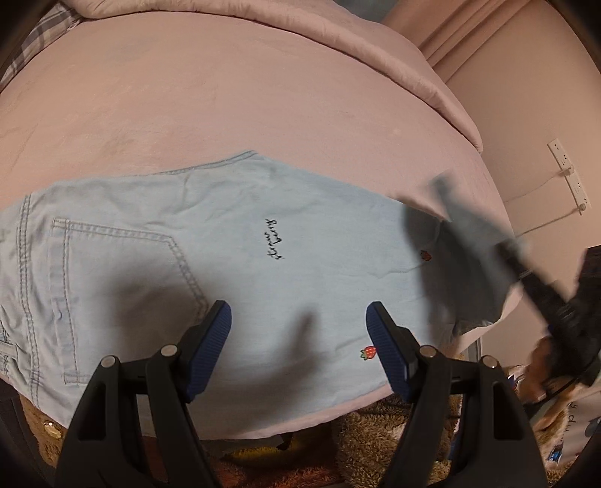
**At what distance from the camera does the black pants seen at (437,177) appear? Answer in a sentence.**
I don't see the black pants anywhere in the frame.

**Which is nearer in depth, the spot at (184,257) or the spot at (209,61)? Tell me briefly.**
The spot at (184,257), it seems.

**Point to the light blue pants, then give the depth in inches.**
(225,263), 6.1in

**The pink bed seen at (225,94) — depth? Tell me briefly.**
About 8.7in.

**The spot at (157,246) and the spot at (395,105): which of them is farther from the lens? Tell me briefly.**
Looks like the spot at (395,105).

